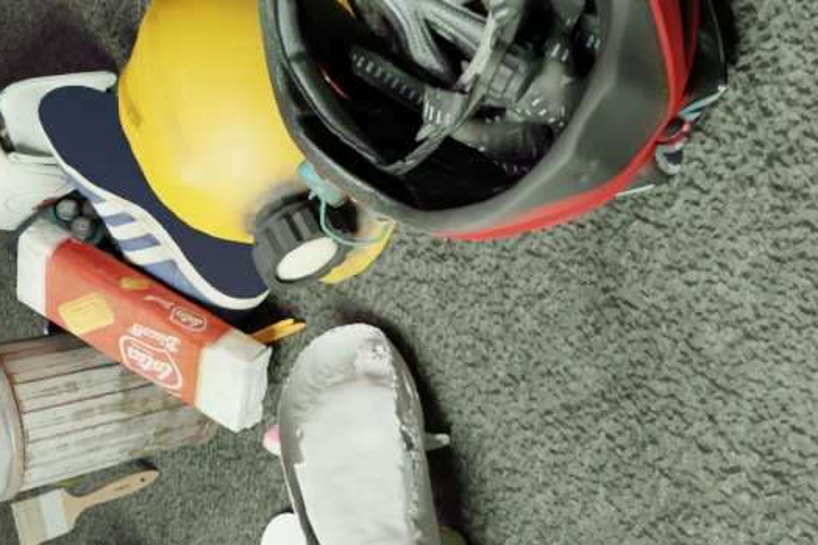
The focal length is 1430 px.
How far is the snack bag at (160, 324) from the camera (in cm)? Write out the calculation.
Opposite edges: (17, 250), (266, 397)
Real size across the view ≈ 22.3 cm
Apparent size = √((266 − 17)² + (397 − 250)²) = 289 px
Distance from the camera = focal length × real size / apparent size = 1430 × 22.3 / 289 = 110.3 cm
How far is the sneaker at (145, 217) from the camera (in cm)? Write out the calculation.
Opposite edges: (46, 93), (242, 312)
Real size across the view ≈ 23.5 cm
Apparent size = √((242 − 46)² + (312 − 93)²) = 294 px
Distance from the camera = focal length × real size / apparent size = 1430 × 23.5 / 294 = 114.3 cm
